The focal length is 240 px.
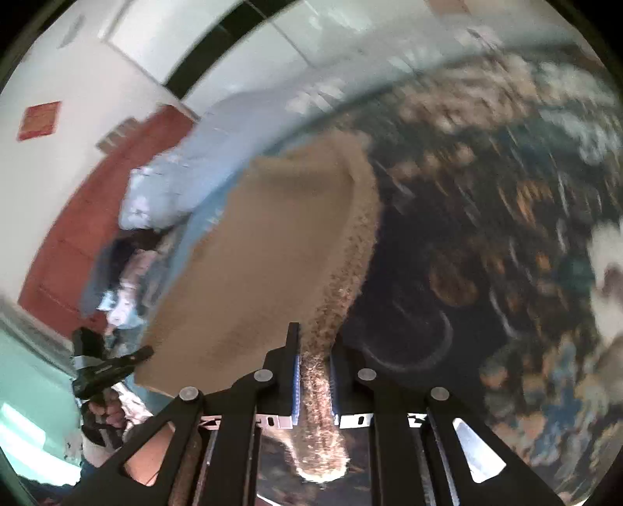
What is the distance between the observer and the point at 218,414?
0.064 metres

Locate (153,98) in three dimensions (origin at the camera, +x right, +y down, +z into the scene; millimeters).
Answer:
(-1312, -1423, 1301)

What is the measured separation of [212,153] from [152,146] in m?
0.670

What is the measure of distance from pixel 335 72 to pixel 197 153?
2.523 ft

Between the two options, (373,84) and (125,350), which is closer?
(373,84)

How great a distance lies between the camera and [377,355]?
0.546 ft

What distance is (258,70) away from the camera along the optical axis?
51.38 inches

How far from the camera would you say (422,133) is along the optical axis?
262 millimetres

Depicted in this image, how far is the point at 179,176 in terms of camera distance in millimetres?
939

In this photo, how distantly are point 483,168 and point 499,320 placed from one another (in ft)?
0.505

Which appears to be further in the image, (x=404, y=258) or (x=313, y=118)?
(x=313, y=118)

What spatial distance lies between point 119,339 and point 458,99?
124.0 centimetres

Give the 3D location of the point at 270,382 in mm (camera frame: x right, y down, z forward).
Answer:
(-14, 41, 78)

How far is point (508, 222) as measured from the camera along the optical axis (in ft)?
0.463

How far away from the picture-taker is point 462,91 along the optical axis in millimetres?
255

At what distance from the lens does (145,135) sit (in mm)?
1152

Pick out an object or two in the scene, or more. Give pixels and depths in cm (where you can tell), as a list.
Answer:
- red-brown headboard (78,218)
- dark floral blanket (487,234): 15.1 cm
- pale blue floral duvet (183,175): 94.2 cm

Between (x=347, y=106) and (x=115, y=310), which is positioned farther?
(x=115, y=310)
